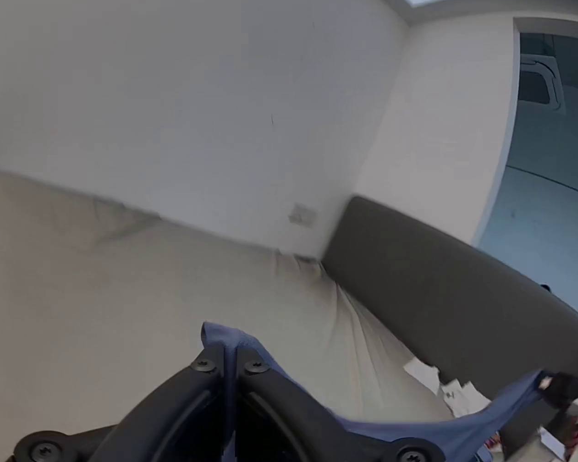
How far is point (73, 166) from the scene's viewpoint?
2.936 ft

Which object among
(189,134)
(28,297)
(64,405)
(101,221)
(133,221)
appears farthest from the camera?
(189,134)

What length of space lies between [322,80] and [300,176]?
22.10 inches

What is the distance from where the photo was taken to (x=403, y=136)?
4.625 feet

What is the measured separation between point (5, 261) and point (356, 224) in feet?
5.11

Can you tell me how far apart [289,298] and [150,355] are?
632 mm

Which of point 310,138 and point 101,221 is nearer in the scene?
point 101,221

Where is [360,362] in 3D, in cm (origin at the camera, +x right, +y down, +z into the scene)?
(24.9, 41.8, 77.1)

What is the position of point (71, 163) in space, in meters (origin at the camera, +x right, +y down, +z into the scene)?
(-0.984, -0.324, 0.888)

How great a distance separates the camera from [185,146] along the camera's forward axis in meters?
1.12

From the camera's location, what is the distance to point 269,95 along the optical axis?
3.984 feet

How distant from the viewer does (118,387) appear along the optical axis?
321 mm

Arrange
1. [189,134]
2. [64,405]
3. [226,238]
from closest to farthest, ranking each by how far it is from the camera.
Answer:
[64,405], [189,134], [226,238]

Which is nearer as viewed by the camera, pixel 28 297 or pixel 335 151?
pixel 28 297

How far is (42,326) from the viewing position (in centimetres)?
31.6

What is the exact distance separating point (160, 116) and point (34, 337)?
1.05 meters

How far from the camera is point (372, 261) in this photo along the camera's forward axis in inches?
52.50

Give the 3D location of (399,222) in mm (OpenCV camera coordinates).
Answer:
(553, -39, 1245)

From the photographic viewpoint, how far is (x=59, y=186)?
887mm

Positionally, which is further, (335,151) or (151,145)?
(335,151)

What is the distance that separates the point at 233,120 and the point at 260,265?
2.329 feet

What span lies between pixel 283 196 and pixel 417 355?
3.418 feet

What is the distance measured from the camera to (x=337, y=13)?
3.901ft
